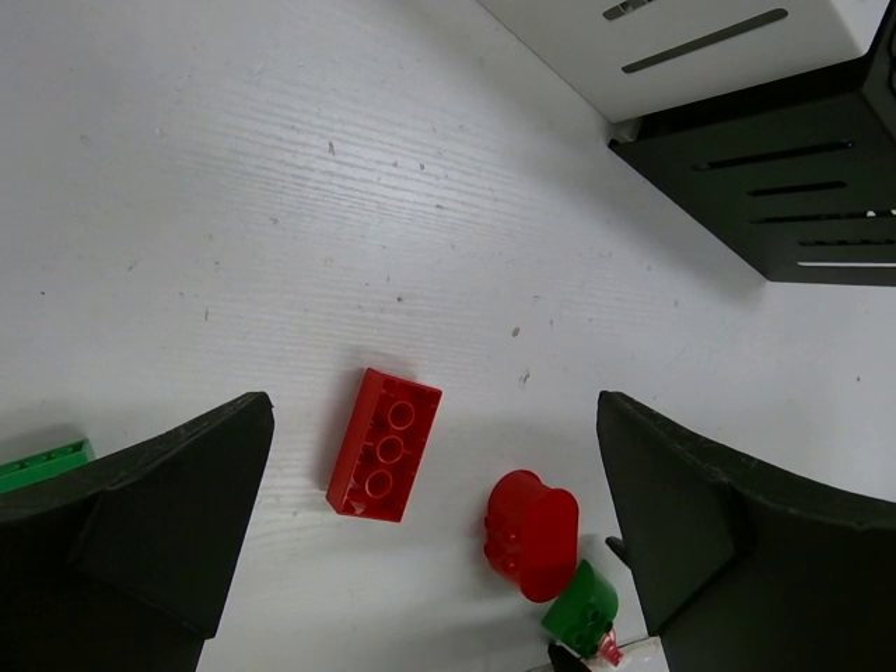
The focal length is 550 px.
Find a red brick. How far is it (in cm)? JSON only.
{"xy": [385, 445], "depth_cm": 24.8}
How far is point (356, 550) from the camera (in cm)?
26.6
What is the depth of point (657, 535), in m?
0.107
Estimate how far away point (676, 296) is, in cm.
35.7
